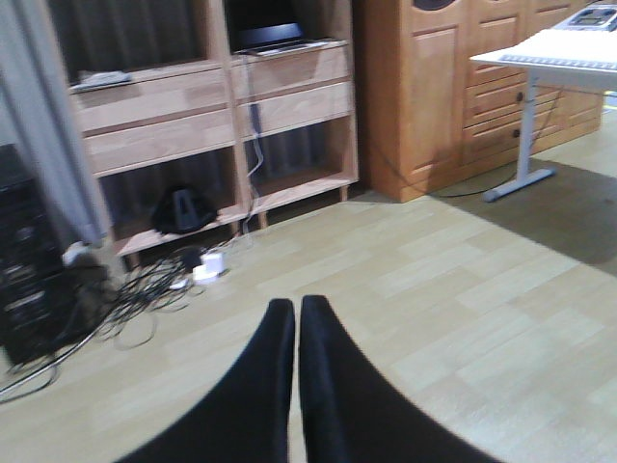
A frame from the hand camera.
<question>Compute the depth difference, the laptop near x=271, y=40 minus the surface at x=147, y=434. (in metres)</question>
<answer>0.81</answer>
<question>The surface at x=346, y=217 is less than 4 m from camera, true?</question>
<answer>yes</answer>
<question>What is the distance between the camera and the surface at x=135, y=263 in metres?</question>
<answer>2.00</answer>
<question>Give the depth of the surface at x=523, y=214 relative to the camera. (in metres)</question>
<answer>2.08</answer>
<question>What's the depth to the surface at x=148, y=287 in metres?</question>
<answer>1.86</answer>
